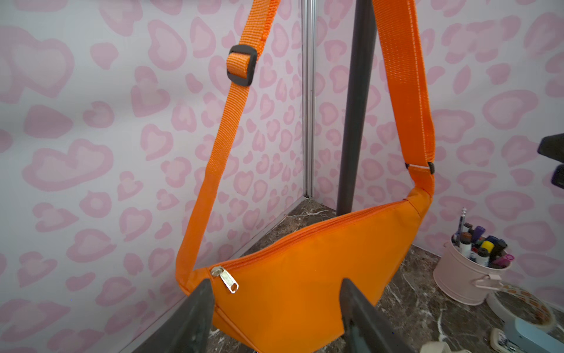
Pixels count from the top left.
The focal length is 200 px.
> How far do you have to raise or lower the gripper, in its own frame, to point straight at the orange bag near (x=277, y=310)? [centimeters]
15 cm down
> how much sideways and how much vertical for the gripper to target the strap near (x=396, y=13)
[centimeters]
9 cm to the right / 12 cm up
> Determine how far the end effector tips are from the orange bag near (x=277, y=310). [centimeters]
17 cm
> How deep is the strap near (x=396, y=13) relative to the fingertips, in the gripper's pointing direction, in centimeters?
11 cm
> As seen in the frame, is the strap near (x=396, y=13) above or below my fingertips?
above
